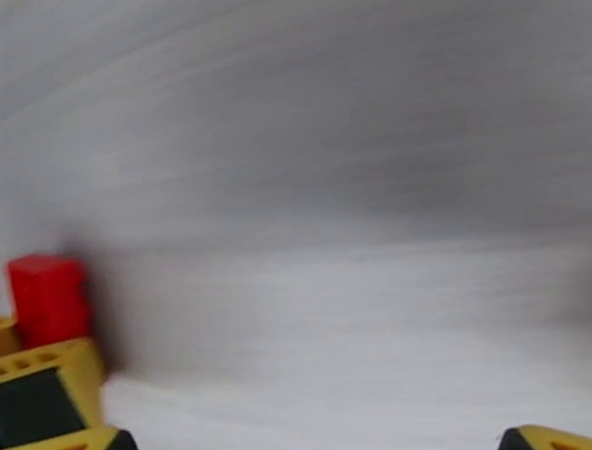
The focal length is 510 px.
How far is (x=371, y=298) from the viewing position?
0.136m

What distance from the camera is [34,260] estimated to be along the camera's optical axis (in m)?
0.190

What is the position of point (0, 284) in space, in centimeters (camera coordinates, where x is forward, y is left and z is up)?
(24.0, 16.2, -3.3)

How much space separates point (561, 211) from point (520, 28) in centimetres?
4.4

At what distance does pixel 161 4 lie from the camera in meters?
0.150

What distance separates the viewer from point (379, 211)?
12.9 centimetres

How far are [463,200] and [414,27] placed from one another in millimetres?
44

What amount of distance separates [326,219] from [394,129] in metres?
0.031

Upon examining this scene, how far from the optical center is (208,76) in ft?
0.481

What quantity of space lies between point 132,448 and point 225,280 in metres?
0.072

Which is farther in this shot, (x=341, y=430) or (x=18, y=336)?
(x=18, y=336)

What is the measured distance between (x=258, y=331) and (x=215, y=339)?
19mm

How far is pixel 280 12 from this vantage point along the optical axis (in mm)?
131

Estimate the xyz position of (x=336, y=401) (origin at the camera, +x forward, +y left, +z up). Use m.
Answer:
(0.149, -0.012, -0.054)

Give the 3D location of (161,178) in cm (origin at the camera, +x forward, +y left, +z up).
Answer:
(16.3, 4.4, 1.5)

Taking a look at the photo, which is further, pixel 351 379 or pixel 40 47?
pixel 40 47

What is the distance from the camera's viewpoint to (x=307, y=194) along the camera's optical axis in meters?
0.139

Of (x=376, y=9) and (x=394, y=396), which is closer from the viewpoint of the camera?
(x=376, y=9)

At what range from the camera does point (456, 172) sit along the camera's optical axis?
118 millimetres

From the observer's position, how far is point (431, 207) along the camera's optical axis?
0.403 ft

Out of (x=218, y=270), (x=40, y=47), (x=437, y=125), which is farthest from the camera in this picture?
(x=40, y=47)

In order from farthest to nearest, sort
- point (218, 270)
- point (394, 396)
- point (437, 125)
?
point (218, 270) → point (394, 396) → point (437, 125)

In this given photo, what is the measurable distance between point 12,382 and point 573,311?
165 mm
